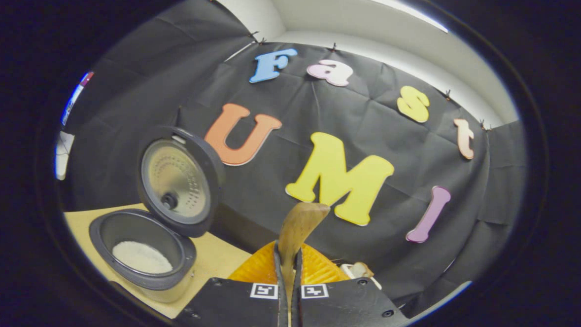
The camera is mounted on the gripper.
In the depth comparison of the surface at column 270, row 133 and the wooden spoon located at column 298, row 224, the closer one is the wooden spoon located at column 298, row 224.
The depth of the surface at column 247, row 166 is 666 millimetres.
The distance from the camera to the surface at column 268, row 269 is 82 millimetres.
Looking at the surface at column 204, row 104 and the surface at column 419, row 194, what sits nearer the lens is the surface at column 419, row 194.
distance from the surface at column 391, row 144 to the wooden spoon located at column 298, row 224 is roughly 686 millimetres
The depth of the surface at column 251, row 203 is 615 millimetres.
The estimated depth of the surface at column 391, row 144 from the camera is 611 millimetres.
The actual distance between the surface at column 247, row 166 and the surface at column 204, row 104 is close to 544 millimetres.
